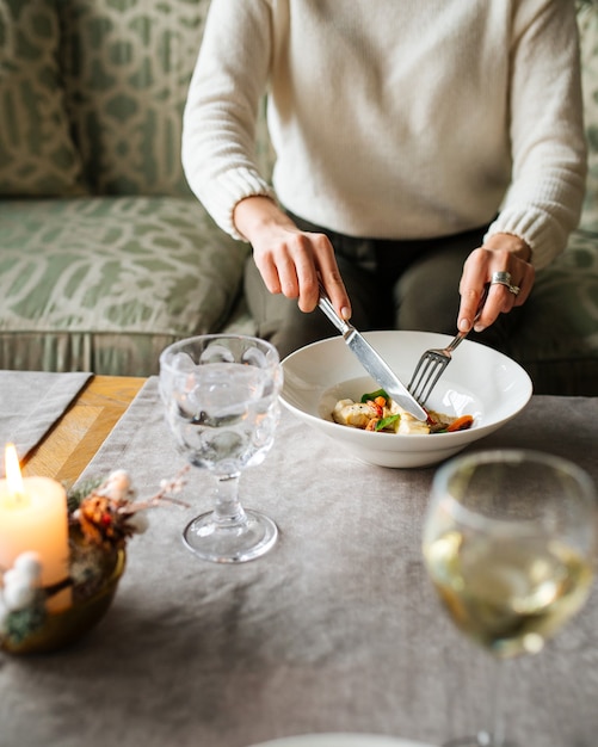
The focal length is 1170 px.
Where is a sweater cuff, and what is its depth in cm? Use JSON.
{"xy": [531, 233], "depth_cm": 135.8}
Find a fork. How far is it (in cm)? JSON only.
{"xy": [437, 362], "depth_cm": 114.2}
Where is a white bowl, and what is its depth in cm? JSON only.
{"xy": [402, 352], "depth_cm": 120.0}
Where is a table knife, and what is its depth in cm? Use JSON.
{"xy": [371, 360], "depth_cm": 113.5}
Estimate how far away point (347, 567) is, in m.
0.927
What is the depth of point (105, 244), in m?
1.736
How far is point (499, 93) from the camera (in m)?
1.484
